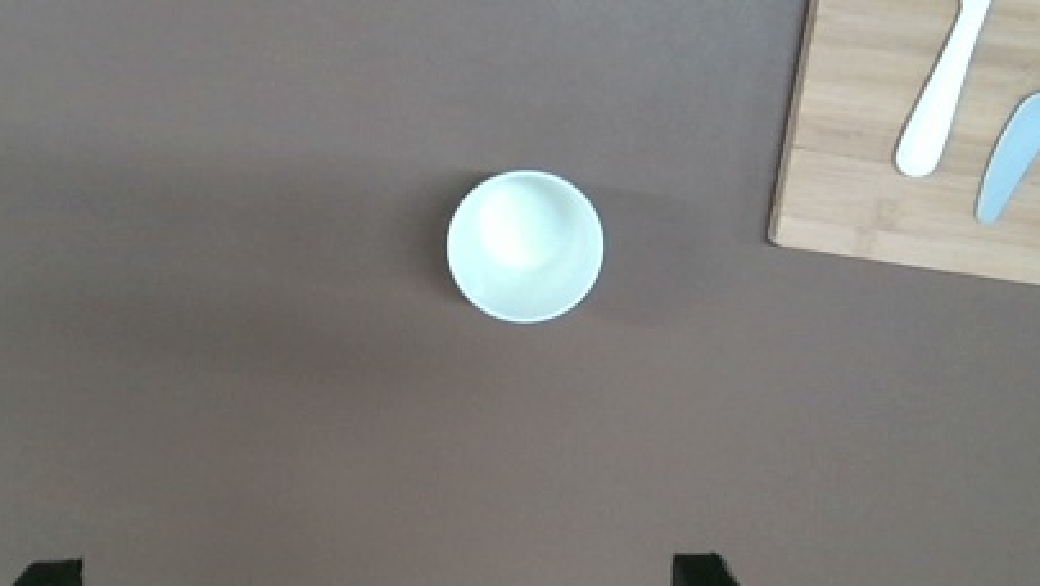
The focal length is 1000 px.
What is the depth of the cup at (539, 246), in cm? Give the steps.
Actual size ≈ 7.9 cm
Edge pixels: (448, 246), (602, 246)
Apparent size = 602 - 448 = 154 px
Depth = focal length × actual size / apparent size = 1000 × 7.9 / 154 = 51.3 cm
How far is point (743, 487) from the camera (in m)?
0.577
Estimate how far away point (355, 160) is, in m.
0.570
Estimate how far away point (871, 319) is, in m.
0.560
